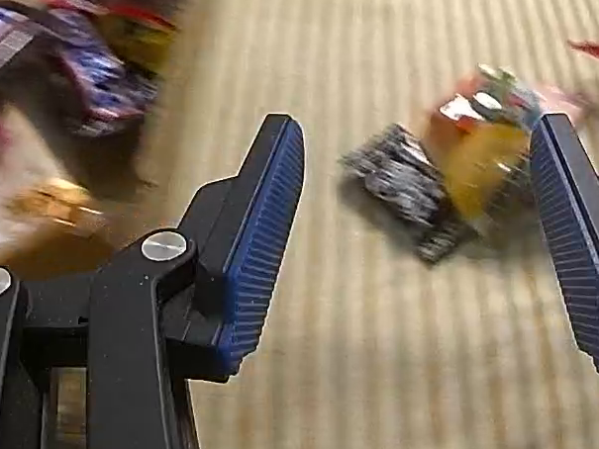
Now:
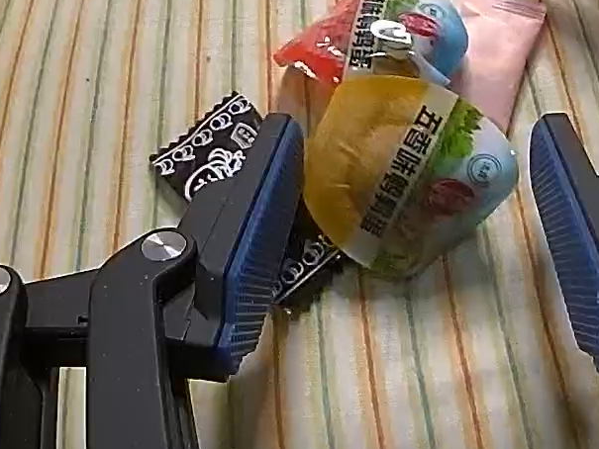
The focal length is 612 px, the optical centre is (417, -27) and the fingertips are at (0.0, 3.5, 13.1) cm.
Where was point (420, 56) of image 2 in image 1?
[519, 118]
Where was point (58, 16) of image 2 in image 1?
[259, 65]
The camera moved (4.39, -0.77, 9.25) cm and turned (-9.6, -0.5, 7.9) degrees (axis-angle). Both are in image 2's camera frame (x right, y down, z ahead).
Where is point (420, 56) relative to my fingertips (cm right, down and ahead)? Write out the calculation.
Same point in image 1: (519, 118)
Lens distortion: small
Corrected for the turn = (519, 118) rotated by (9.6, 0.5, -7.9) degrees = (534, -2)
Disparity in x = 534 - 420 = 114 px
Pixels from centre = 534 - 417 = 117 px
Depth = (focal length * move right - pixels from centre * move ahead) / disparity = (612 * 4.39 - 117 * 9.25) / 114 = (2686.68 - 1082.25) / 114 = 1604.43 / 114 = 14.1 cm
Right of the camera = (x - centre x) * depth / focal length = (420 - 417) * 14.1 / 612 = 0.1 cm
Down from the camera = (y - centre y) * depth / focal length = (56 - (-27)) * 14.1 / 612 = 1.9 cm
From the fingertips = (right, down, depth) - fingertips = (0.1, 1.9, 14.1) - (0.0, 3.5, 13.1) = (0.1, -1.6, 1.0) cm
If I closed now, would that point be between the fingertips? maybe
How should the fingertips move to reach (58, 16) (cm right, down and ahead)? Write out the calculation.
Same point in image 1: (259, 65)
Lens distortion: too large to triangulate
Depth ≈ 15.6 cm
Right of the camera ≈ -10.4 cm
Down from the camera ≈ 1.3 cm
From the fingertips = (right, down, depth) - fingertips = (-10.4, 1.3, 15.6) - (0.0, 3.5, 13.1) = (-10.4, -2.2, 2.5) cm
If I closed now, would that point be between the fingertips? no
